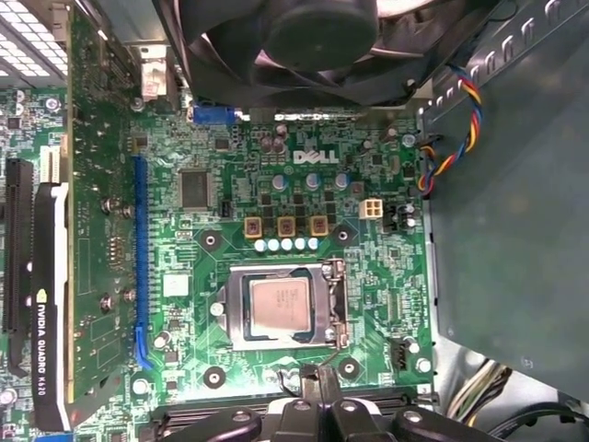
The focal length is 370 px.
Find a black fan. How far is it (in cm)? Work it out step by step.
Location: (248, 52)
Edge pixels: (177, 53), (454, 53)
Apparent span = 454 − 177 = 277 px
True span ≈ 9.3 cm
Distance from the camera = focal length × true span / apparent span = 370 × 9.3 / 277 = 12.4 cm
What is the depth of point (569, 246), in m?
0.125
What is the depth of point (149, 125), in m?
0.207
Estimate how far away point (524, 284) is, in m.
0.148
